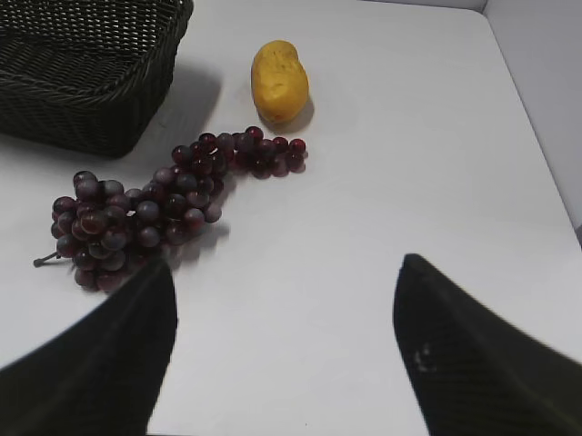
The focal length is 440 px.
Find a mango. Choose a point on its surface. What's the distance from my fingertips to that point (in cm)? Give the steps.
Where the fingertips would meet: at (288, 294), depth ≈ 12.1 cm
Mango: at (279, 84), depth ≈ 46.0 cm
Forward = object depth - fingertip depth = 46.0 - 12.1 = 33.9 cm
Right of the fingertips ≈ -1.3 cm
Down from the fingertips ≈ -14.6 cm
Straight-line distance = √(forward² + right² + down²) = √(33.9² + (-1.3)² + (-14.6)²) = 36.9 cm
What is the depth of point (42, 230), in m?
0.386
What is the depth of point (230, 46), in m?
0.570
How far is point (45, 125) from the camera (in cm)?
40.3
